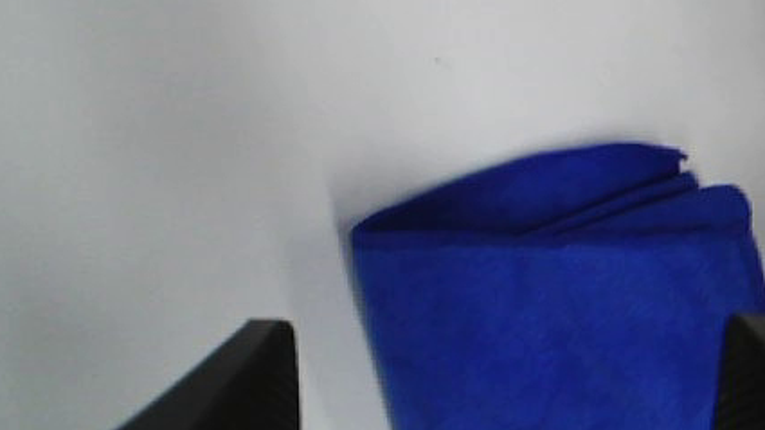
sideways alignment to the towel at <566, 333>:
25 mm right.
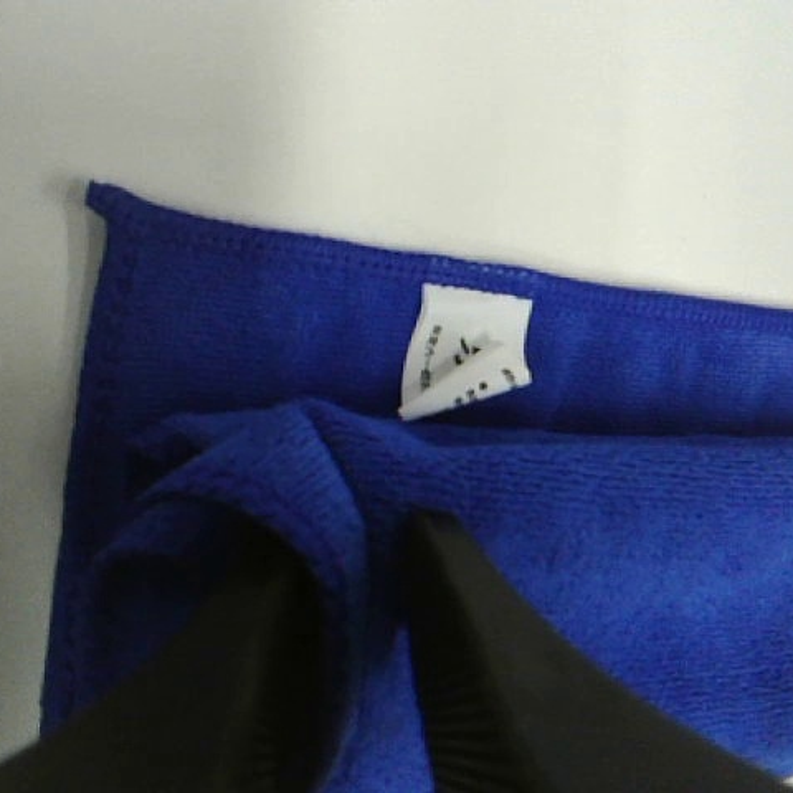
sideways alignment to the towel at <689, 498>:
60 mm right.
